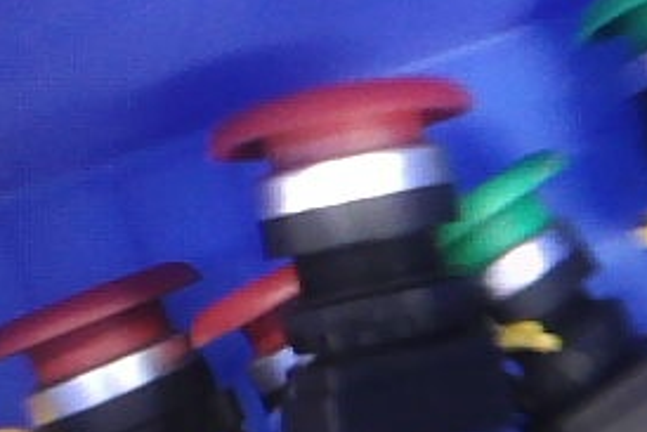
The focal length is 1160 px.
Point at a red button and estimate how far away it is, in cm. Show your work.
Position in the image: (95, 326)
Edge pixels: (78, 293), (106, 363)
Apparent size = sqrt((106 - 78)^2 + (363 - 293)^2) = 75 px
Actual size: about 1.2 cm
Depth = focal length * actual size / apparent size = 1160 * 1.2 / 75 = 18.6 cm
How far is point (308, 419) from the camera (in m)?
0.153
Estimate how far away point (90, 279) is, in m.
0.204
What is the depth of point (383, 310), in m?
0.154
